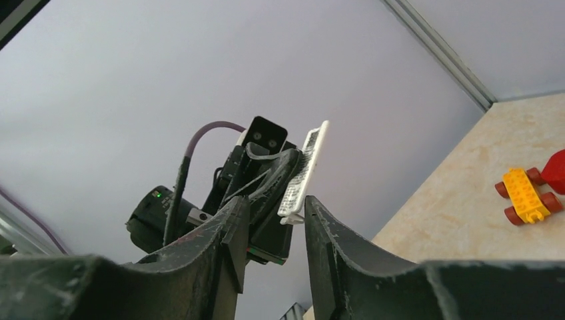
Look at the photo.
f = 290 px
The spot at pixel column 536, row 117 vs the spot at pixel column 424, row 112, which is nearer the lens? The spot at pixel column 536, row 117
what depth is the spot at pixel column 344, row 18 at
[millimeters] 705 millimetres
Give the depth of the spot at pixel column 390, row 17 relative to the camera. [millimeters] 717 millimetres
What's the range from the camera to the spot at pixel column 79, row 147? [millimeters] 664 millimetres
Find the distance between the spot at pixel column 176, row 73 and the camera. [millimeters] 673 millimetres
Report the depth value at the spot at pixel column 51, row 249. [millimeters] 675 millimetres
